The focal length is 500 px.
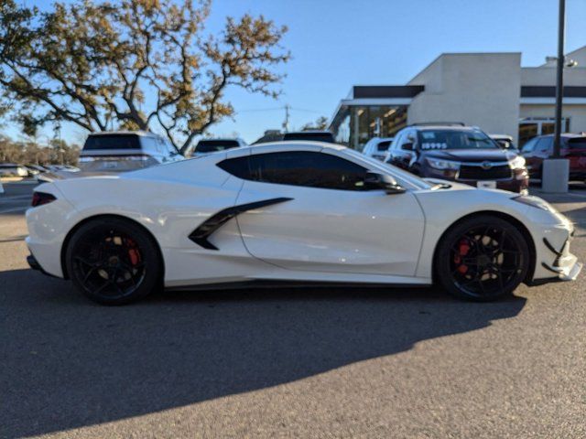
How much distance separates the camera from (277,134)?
21531 millimetres

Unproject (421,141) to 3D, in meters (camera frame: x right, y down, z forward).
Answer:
(2.52, -1.53, 9.86)

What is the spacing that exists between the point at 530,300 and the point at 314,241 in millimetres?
1954

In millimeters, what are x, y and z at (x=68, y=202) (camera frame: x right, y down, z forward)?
(-1963, -148, 4398)

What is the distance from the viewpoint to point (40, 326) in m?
3.93

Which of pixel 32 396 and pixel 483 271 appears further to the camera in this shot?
pixel 483 271

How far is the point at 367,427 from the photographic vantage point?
2.47 meters

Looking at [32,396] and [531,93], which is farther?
[531,93]

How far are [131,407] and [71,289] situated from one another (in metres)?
2.62

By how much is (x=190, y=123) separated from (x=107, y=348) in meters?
27.9

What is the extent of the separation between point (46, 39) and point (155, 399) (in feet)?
89.7

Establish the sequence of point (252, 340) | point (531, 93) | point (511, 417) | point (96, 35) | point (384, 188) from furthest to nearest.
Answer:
point (531, 93), point (96, 35), point (384, 188), point (252, 340), point (511, 417)

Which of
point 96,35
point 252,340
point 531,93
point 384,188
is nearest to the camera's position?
point 252,340

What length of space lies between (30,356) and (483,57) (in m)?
31.3

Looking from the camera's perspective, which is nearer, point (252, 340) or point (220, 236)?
point (252, 340)

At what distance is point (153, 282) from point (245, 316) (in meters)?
0.90

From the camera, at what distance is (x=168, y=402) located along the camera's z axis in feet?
8.98

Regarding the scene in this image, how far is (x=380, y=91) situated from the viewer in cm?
3009

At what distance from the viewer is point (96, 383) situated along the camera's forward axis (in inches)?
117

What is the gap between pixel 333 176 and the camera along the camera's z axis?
447cm

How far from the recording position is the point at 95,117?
28219 mm

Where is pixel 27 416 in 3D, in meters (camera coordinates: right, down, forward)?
(-1.37, 1.02, 2.61)

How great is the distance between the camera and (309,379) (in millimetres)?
2988
